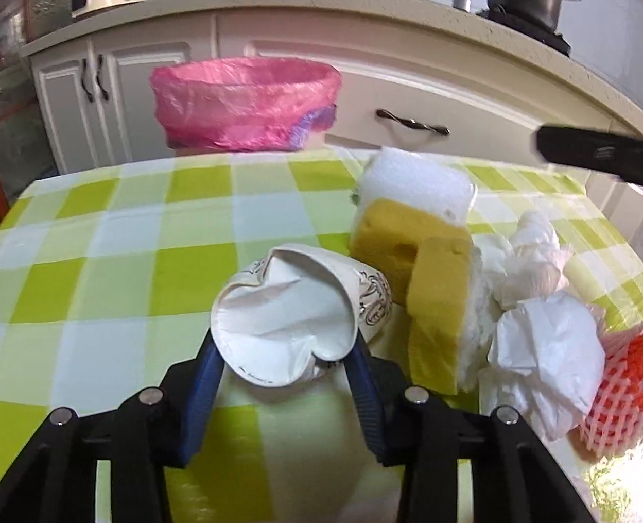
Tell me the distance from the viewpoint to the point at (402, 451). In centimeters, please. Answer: 6.5 cm.
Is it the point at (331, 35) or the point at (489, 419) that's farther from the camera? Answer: The point at (331, 35).
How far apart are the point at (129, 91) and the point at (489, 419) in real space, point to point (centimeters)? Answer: 83.4 cm.
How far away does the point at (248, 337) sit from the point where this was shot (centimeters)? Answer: 10.3 cm.
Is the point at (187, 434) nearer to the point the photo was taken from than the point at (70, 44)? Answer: Yes.
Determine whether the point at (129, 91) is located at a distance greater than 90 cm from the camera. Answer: No.
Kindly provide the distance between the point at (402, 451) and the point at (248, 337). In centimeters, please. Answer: 6.2 cm.
